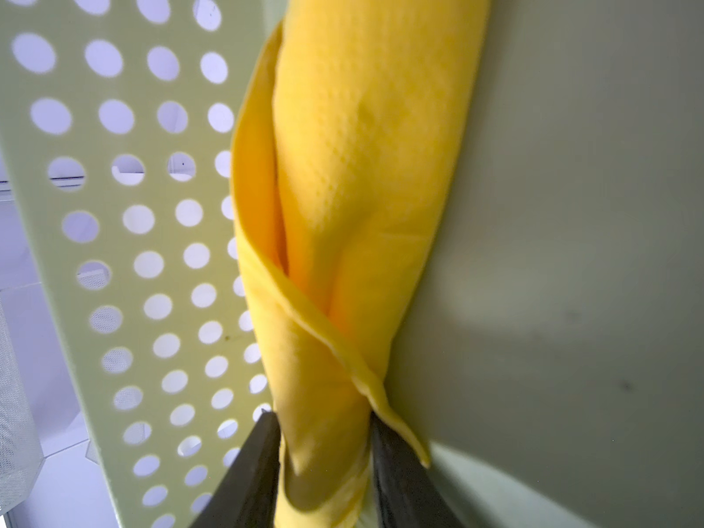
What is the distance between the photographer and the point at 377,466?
8.2 cm

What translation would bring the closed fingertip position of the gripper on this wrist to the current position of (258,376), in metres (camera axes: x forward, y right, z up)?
(0.038, -0.033, 0.000)

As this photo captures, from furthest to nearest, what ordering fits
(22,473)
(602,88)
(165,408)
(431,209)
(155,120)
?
(22,473)
(165,408)
(155,120)
(431,209)
(602,88)

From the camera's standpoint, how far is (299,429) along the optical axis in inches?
3.00

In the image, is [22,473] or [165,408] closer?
[165,408]

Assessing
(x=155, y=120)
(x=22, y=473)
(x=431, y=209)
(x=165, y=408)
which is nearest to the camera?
(x=431, y=209)

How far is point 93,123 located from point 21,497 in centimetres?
79.5

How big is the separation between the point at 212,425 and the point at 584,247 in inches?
5.48

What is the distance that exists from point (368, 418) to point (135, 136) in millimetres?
107

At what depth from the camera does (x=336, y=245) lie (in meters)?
0.066

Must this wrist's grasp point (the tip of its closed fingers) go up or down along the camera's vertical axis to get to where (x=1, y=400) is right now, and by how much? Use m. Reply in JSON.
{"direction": "down", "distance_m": 0.177}

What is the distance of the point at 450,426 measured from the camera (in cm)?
7.7

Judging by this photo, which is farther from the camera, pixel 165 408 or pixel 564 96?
pixel 165 408

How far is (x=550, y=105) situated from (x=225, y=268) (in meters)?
0.106

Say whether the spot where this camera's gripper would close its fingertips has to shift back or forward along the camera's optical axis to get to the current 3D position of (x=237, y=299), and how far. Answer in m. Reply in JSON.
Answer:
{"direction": "forward", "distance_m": 0.024}

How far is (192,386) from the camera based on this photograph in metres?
0.115

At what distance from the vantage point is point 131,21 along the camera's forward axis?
8.1 cm

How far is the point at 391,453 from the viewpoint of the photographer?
0.250 ft

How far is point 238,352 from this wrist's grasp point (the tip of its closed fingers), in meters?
0.050

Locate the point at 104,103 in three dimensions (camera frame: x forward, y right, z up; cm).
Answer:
(8.1, -7.5, 4.5)

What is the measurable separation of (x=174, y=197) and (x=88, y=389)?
0.224 ft

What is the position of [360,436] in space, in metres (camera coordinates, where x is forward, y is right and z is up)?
(0.084, 0.002, -0.044)

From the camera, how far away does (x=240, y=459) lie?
71 millimetres

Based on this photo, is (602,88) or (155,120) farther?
(155,120)

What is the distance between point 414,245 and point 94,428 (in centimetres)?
12.3

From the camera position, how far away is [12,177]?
0.242 feet

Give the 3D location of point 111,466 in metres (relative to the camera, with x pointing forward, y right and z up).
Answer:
(0.103, -0.089, -0.070)
